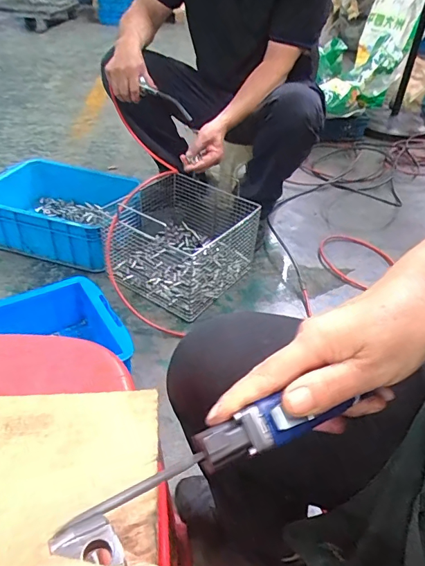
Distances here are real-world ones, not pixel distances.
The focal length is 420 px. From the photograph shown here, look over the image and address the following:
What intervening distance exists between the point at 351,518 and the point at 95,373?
25.8cm

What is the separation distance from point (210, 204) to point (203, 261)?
0.185 metres

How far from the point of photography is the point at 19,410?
0.276 meters

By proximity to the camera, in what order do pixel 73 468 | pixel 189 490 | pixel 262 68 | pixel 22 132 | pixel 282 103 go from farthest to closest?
pixel 22 132 > pixel 262 68 > pixel 282 103 > pixel 189 490 > pixel 73 468

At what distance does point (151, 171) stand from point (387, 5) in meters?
1.668

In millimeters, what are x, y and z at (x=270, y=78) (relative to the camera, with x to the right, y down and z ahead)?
(144, -510, 1054)

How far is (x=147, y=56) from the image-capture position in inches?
42.54

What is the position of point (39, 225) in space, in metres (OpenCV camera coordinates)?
(-0.476, -0.157, 1.159)

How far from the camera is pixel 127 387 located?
0.299 meters

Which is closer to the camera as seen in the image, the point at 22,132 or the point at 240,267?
the point at 240,267

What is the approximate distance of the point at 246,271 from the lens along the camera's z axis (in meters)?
1.219

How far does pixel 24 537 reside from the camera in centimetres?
22.0

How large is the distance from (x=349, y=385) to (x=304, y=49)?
1.141m

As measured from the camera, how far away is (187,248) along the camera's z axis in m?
1.311

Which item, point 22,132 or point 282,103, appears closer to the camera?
point 282,103

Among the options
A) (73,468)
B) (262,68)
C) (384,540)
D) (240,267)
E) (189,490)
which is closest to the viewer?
(73,468)

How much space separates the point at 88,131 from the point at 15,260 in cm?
115.5

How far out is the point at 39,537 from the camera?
220 millimetres

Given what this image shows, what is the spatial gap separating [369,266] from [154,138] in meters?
0.800

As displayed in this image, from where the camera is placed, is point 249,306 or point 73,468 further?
point 249,306

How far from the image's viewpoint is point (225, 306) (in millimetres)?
1106

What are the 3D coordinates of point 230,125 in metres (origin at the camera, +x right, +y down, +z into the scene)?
(0.044, -0.388, 1.042)

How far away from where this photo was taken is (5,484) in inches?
9.40
